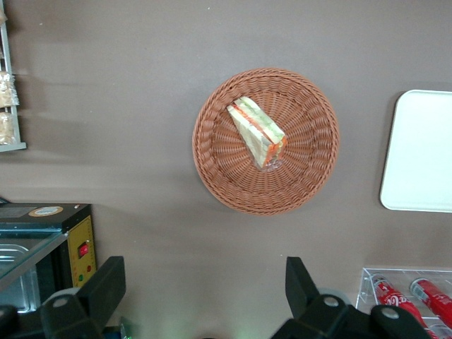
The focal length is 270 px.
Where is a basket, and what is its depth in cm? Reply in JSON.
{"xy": [212, 156], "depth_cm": 59.0}
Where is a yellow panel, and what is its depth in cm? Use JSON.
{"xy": [81, 255], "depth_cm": 57.6}
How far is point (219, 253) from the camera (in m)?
0.655
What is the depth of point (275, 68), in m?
0.519
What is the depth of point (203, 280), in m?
0.670
